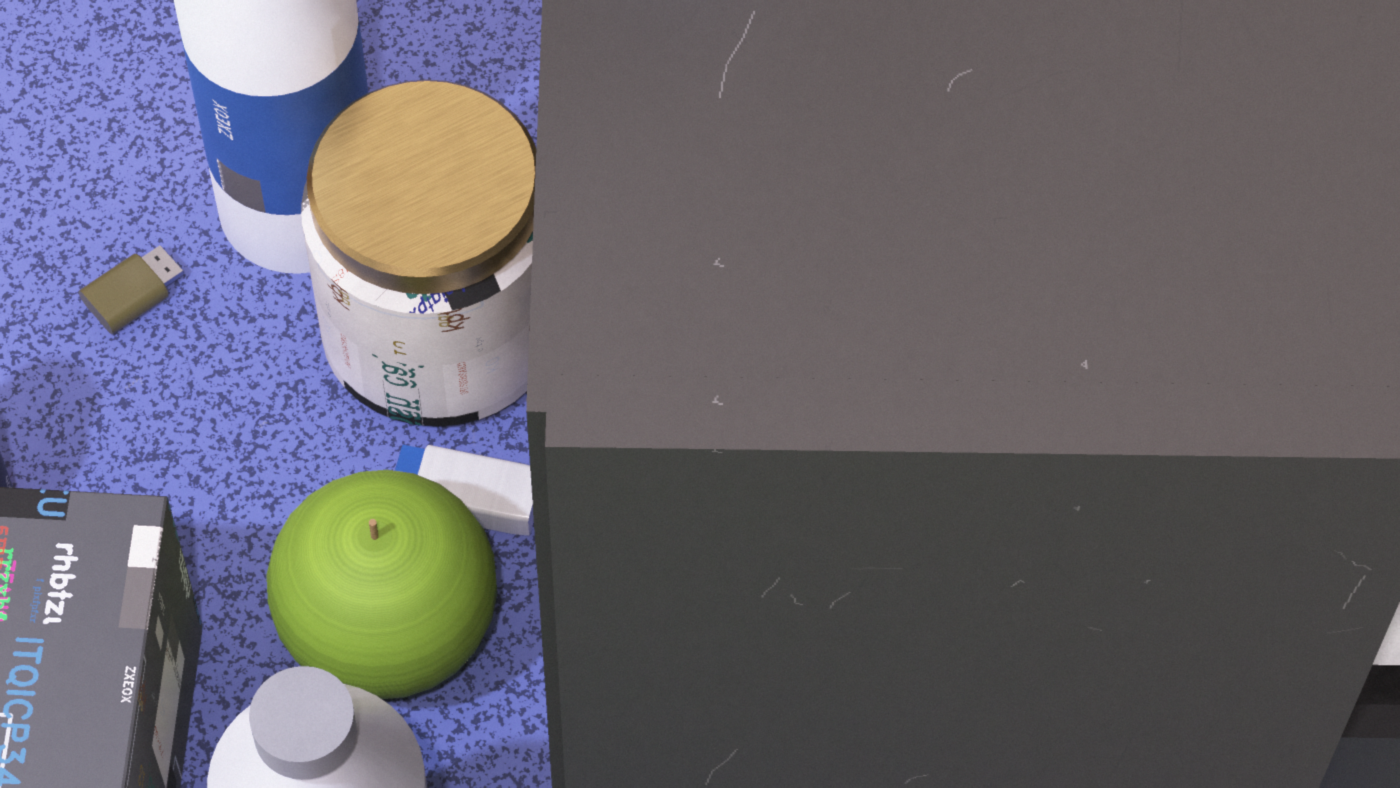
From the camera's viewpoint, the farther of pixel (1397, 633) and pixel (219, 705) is pixel (219, 705).
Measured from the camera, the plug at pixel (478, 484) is 119.7 centimeters away.
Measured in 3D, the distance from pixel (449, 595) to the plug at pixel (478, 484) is 7.9 centimeters.
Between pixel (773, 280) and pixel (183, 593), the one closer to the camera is pixel (773, 280).
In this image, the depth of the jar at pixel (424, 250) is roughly 113.7 centimeters.
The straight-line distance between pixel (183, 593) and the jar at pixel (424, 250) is 13.9 centimeters.
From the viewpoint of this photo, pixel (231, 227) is 124.6 centimeters away.
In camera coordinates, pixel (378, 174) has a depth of 115.2 centimeters.
